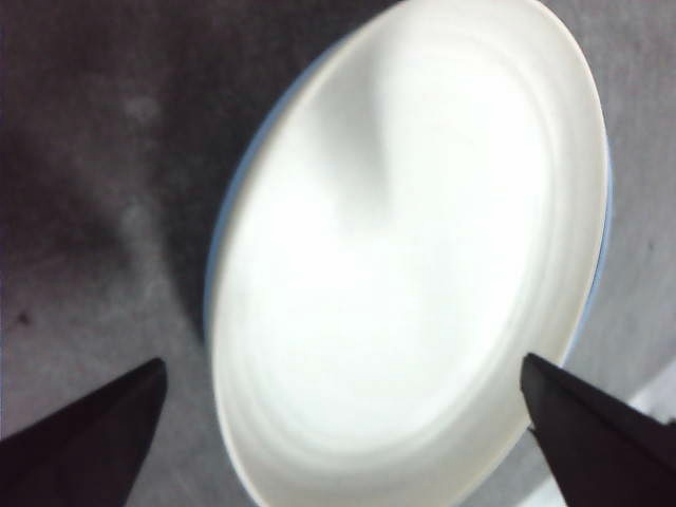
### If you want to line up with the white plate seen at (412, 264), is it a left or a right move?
right

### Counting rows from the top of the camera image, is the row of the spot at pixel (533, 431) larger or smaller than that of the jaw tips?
larger

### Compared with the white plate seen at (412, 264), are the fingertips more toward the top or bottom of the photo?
bottom

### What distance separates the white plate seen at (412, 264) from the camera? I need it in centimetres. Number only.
19.6

